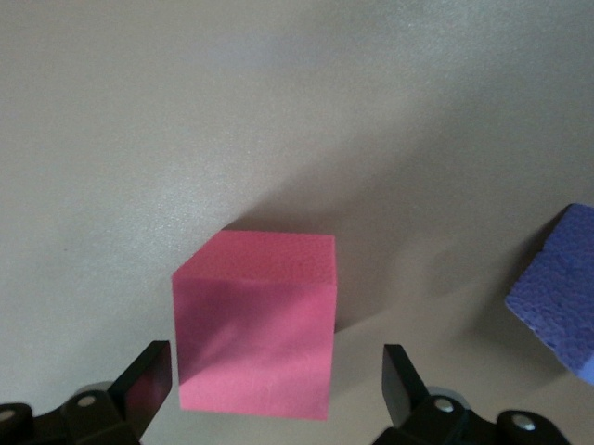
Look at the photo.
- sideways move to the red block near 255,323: Left: 6 mm
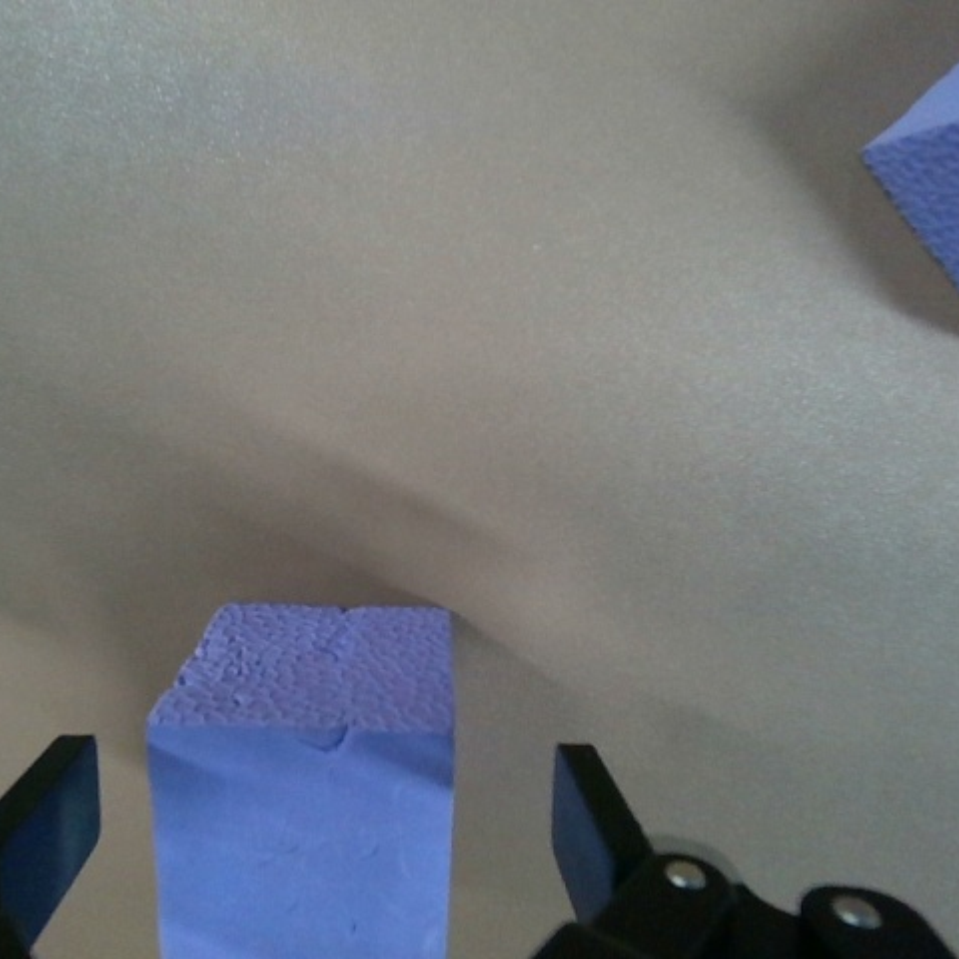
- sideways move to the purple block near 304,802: Left: 3 mm
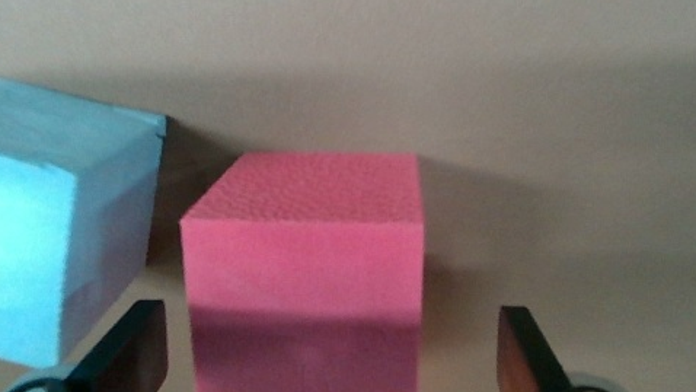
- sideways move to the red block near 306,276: Left: 4 mm
